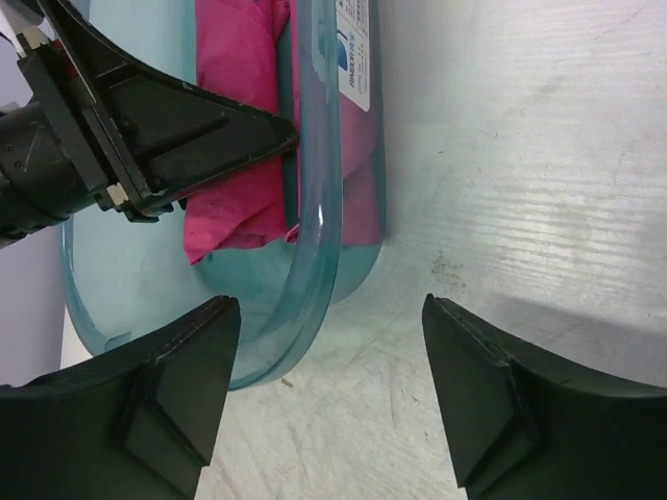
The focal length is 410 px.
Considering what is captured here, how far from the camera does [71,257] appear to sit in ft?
0.936

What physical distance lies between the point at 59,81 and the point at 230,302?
0.138 meters

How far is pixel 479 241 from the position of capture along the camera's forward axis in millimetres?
187

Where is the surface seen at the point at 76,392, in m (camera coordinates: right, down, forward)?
(-0.039, 0.022, 0.061)

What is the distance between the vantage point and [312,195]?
14.5 cm

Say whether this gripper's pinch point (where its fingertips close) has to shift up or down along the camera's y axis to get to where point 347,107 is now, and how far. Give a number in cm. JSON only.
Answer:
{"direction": "up", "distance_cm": 7.7}

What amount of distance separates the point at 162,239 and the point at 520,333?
1.006 feet

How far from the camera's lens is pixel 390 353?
0.706ft

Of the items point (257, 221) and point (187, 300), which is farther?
point (187, 300)

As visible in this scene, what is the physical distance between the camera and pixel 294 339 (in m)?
0.148

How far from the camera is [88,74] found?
7.14 inches

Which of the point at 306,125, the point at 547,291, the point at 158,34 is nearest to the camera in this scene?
the point at 306,125

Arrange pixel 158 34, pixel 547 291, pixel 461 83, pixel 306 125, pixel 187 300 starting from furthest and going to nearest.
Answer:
pixel 158 34, pixel 187 300, pixel 461 83, pixel 547 291, pixel 306 125

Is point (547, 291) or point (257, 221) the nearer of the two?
point (547, 291)

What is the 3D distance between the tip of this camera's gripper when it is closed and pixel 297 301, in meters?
0.009

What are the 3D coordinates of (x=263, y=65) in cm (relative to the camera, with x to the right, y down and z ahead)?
(-4.0, -10.9, 24.2)

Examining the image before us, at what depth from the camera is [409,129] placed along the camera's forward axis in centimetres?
21.0

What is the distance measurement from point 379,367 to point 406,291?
0.146ft

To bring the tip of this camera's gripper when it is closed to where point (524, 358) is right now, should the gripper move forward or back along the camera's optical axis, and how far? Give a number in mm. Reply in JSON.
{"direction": "back", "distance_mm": 64}

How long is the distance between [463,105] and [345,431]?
185mm

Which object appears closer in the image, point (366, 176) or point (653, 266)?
point (653, 266)

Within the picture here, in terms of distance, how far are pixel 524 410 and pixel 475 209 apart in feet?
0.425

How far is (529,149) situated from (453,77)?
5.2 cm

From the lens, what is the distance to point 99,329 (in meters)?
0.254

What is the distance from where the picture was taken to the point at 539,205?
0.171 m

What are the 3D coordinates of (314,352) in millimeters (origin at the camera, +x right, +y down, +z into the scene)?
(-10, 63, 249)

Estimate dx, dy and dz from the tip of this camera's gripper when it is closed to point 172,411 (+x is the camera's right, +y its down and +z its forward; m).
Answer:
(-0.032, 0.017, -0.061)
